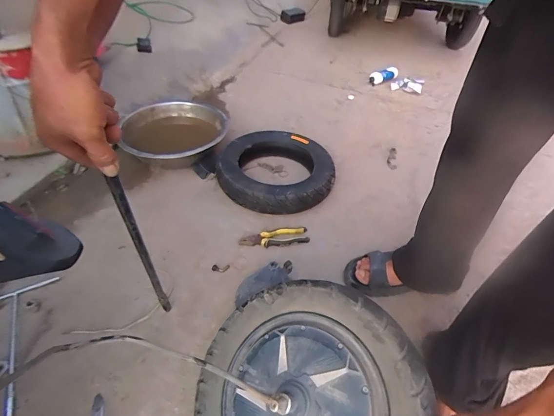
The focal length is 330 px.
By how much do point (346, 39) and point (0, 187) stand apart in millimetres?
1885

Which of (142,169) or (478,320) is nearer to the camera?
(478,320)

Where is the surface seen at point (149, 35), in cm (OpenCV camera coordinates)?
(-67.4, -91.2, 174.9)

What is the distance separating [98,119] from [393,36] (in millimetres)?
2111

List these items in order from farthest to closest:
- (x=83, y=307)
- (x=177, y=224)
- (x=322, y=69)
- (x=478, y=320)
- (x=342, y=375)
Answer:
(x=322, y=69) > (x=177, y=224) > (x=83, y=307) > (x=478, y=320) > (x=342, y=375)

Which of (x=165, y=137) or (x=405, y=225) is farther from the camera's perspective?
(x=165, y=137)

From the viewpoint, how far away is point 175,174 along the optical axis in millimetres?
1114

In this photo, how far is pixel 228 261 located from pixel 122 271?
0.882 feet

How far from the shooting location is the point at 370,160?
4.080 feet

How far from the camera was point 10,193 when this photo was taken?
1078 millimetres

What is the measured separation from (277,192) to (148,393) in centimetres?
57.9

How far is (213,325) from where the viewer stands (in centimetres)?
72.7

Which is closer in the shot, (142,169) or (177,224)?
(177,224)

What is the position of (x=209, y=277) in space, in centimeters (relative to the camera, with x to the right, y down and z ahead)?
(-17.4, 17.8, 85.3)

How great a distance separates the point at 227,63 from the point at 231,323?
1.54 m

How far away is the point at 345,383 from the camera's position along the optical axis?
48.7 cm

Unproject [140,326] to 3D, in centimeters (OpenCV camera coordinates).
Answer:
(-30.9, 26.9, 75.0)

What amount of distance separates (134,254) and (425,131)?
1103mm

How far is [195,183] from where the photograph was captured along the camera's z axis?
1.10 meters

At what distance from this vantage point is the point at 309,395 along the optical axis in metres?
0.50

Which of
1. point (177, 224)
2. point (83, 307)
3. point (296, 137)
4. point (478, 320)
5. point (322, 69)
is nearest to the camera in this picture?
point (478, 320)

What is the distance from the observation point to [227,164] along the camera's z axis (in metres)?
1.07

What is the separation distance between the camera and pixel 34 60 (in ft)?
0.93
